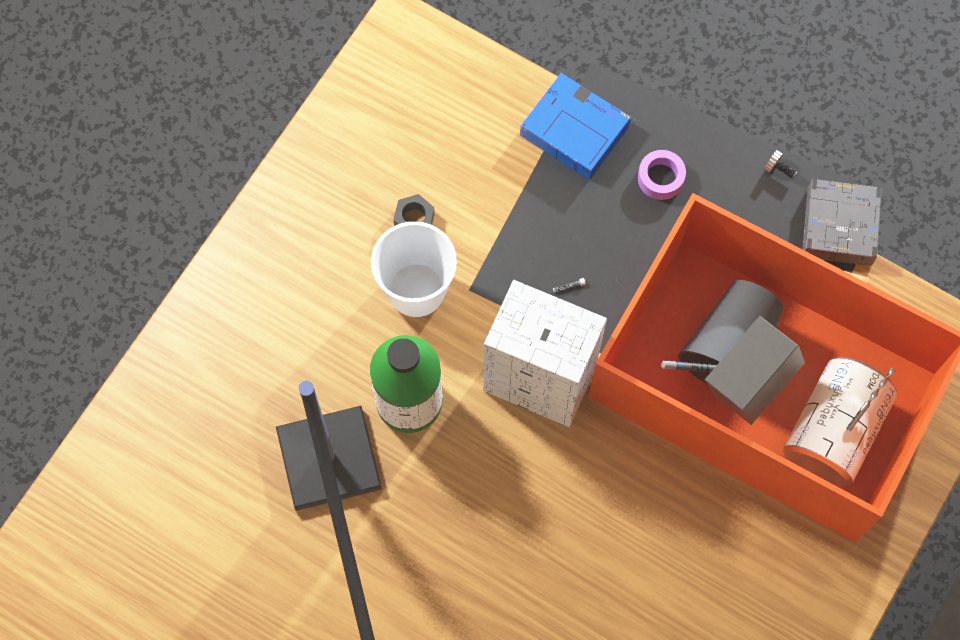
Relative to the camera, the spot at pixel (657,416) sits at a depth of 1.7 meters.
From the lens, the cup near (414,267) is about 1.8 meters away.
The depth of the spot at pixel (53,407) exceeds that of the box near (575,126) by 0.7 meters.
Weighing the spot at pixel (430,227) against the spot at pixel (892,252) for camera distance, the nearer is the spot at pixel (430,227).
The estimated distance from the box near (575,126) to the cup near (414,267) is 0.2 meters.
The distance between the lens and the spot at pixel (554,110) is 1.9 meters.
